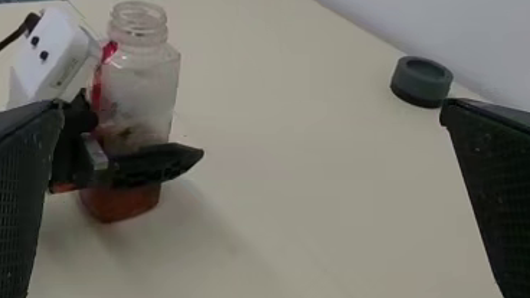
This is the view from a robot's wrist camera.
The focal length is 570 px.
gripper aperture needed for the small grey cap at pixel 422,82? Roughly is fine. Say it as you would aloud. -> Six centimetres
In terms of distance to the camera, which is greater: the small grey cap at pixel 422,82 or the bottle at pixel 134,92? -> The small grey cap
